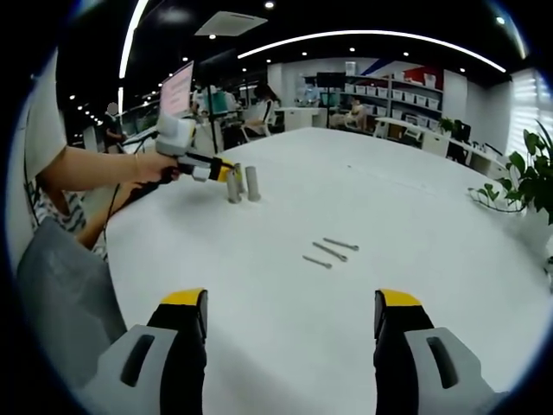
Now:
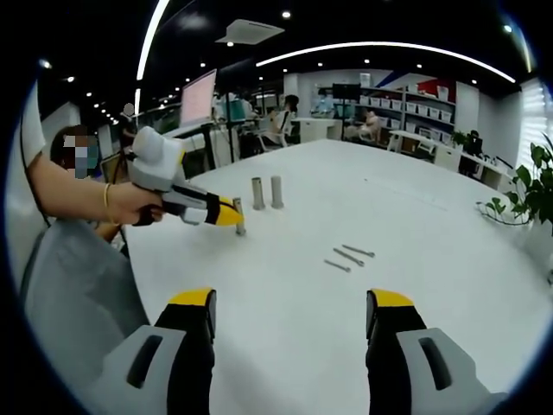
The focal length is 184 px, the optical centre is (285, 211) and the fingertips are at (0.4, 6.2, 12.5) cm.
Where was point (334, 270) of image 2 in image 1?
[313, 266]
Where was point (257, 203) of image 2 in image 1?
[231, 196]
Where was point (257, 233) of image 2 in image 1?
[234, 227]
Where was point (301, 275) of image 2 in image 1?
[279, 273]
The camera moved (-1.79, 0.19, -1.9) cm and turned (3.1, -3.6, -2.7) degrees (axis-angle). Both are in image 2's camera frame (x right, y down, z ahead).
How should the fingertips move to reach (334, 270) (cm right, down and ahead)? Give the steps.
Match in image 1: (313, 266)
Lens distortion: small
Corrected for the turn = (313, 266) rotated by (-3.1, 3.6, 2.7) degrees = (323, 279)
Parallax in x = 323 - 334 = -11 px
Pixels from centre = 323 - 285 = 38 px
Depth = (focal length * move right - pixels from centre * move ahead) / parallax = (184 * (-1.79) - 38 * (-1.9)) / (-11) = (-329.36 - (-72.2)) / (-11) = -257.16 / (-11) = 23.4 cm
Right of the camera ~ 6.7 cm
Down from the camera ~ 7.9 cm
Offset = (right, down, depth) - fingertips = (6.7, 7.9, 23.4) - (0.4, 6.2, 12.5) = (6.3, 1.7, 10.9) cm
Between the fingers? no
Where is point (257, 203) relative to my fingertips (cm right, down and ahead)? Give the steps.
Match in image 1: (231, 196)
Lens distortion: too large to triangulate
Depth ~ 37.0 cm
Right of the camera = (x - centre x) * depth / focal length = (257 - 285) * 37.0 / 184 = -5.6 cm
Down from the camera = (y - centre y) * depth / focal length = (203 - 211) * 37.0 / 184 = -1.6 cm
Offset = (right, down, depth) - fingertips = (-5.6, -1.6, 37.0) - (0.4, 6.2, 12.5) = (-6.0, -7.8, 24.5) cm
Between the fingers? no
